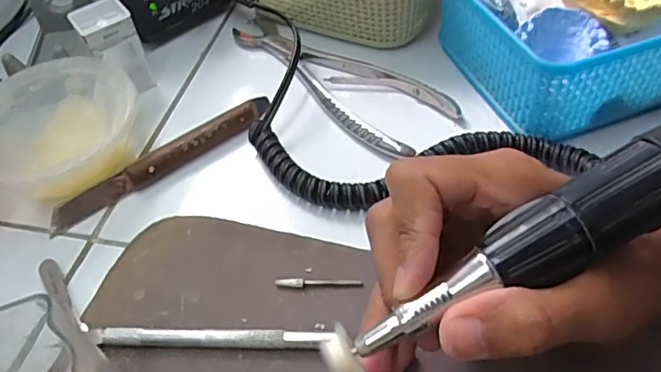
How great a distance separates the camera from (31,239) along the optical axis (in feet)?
1.068

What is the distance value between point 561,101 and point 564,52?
0.050 meters

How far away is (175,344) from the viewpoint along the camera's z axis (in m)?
0.269

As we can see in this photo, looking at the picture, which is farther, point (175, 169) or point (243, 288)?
point (175, 169)

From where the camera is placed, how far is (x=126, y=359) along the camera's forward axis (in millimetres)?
270

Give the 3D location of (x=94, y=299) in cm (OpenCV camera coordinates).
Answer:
(-12.2, 5.8, 28.9)

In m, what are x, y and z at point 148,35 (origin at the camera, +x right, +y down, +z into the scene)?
(-0.142, -0.118, 0.419)

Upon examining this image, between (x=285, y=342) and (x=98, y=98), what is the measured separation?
0.670 feet

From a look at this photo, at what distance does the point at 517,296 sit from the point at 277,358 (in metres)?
0.126

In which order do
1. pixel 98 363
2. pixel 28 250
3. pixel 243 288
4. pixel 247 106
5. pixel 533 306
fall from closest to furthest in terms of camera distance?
pixel 533 306
pixel 98 363
pixel 243 288
pixel 28 250
pixel 247 106

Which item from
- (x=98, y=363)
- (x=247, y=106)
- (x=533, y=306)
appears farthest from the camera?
(x=247, y=106)

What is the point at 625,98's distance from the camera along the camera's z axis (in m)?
0.328

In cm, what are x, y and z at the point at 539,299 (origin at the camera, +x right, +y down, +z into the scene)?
(6.6, 3.6, 17.9)

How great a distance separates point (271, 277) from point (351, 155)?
0.102 metres

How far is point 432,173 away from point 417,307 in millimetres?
45

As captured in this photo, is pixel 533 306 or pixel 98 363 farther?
pixel 98 363

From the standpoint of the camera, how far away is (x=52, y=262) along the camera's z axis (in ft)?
1.000

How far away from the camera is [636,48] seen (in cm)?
29.1

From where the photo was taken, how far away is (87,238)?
321 millimetres

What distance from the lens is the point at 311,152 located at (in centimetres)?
38.9

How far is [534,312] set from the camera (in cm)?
17.6

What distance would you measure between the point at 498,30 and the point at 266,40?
0.579ft

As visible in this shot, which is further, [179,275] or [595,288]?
[179,275]
